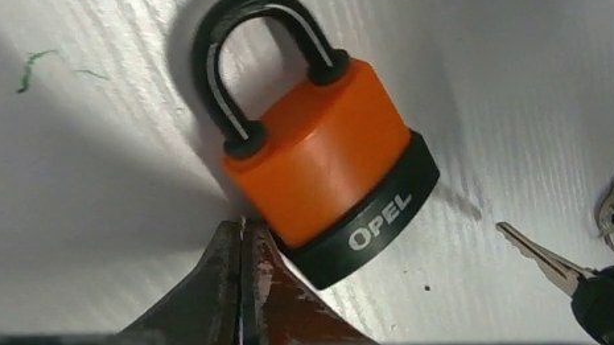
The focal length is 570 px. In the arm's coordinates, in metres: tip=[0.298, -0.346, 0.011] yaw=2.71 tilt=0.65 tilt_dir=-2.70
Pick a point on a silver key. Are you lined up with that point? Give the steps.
Silver key: at (560, 268)
Spot straight below the gripper: (237, 225)
Error right in the image ≈ 0.100 m
Error up in the image ≈ -0.028 m
Image right, in the arm's axes = (cos(yaw), sin(yaw)) = (cos(2.71), sin(2.71)) = (-0.908, 0.418)
Image up, in the arm's axes = (-sin(yaw), cos(yaw)) = (-0.418, -0.908)
Move = error right × image right + error up × image up = 0.100 × (-0.908, 0.418) + (-0.028) × (-0.418, -0.908) = (-0.079, 0.067) m
Target = tip + move = (0.298, -0.346) + (-0.079, 0.067) = (0.219, -0.279) m
Length of the move = √((-0.079)² + 0.067²) = 0.104 m
Lined up (within 0.02 m)? 0.104 ≥ 0.02, so no
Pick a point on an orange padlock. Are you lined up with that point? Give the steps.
Orange padlock: at (332, 168)
Spot straight below the gripper: (237, 225)
Error right in the image ≈ 0.014 m
Error up in the image ≈ 0.023 m
Image right, in the arm's axes = (cos(yaw), sin(yaw)) = (cos(2.71), sin(2.71)) = (-0.908, 0.418)
Image up, in the arm's axes = (-sin(yaw), cos(yaw)) = (-0.418, -0.908)
Move = error right × image right + error up × image up = 0.014 × (-0.908, 0.418) + 0.023 × (-0.418, -0.908) = (-0.022, -0.015) m
Target = tip + move = (0.298, -0.346) + (-0.022, -0.015) = (0.276, -0.361) m
Length of the move = √((-0.022)² + (-0.015)²) = 0.027 m
Lined up (within 0.02 m)? 0.027 ≥ 0.02, so no
